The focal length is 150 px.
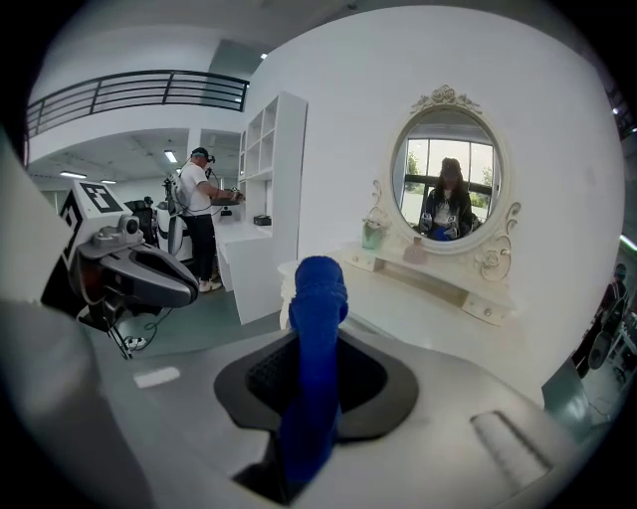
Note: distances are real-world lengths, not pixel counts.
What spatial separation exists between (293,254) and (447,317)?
3.830ft

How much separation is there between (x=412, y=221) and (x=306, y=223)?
0.80 meters

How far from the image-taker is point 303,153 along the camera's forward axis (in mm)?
1090

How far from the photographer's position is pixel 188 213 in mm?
1202

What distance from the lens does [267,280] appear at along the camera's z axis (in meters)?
1.23

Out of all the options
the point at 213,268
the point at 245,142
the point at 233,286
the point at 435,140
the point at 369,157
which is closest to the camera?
the point at 435,140

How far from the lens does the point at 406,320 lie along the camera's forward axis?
14.72 inches

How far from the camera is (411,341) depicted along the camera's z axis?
0.30m

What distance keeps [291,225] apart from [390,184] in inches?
32.96

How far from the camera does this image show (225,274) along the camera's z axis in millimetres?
1503

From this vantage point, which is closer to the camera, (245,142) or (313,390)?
(313,390)

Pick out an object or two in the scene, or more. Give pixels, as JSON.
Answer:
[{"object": "oval mirror", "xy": [448, 169]}, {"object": "railed mezzanine", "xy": [139, 94]}]

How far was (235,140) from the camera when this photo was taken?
8.477 ft

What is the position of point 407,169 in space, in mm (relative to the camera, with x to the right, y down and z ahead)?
(400, -379, 570)

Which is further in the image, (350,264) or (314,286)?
(350,264)

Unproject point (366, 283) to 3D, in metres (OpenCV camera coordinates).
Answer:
(0.186, 0.117, 0.562)

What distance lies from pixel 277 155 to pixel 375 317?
116.1 cm

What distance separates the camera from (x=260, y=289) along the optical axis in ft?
3.95
